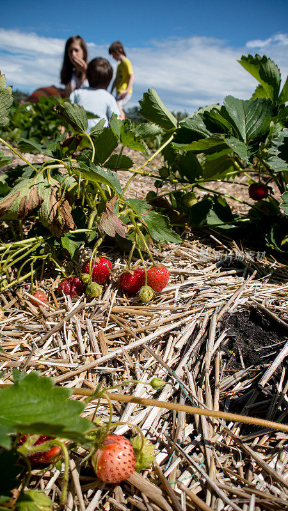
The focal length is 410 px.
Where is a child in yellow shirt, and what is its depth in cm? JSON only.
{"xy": [121, 75], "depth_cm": 419.6}
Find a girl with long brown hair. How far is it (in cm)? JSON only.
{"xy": [74, 64], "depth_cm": 332.9}
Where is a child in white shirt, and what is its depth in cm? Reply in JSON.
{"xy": [97, 93], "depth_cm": 287.9}
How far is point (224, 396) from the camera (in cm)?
112.8
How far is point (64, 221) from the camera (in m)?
1.293
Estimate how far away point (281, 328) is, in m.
1.253
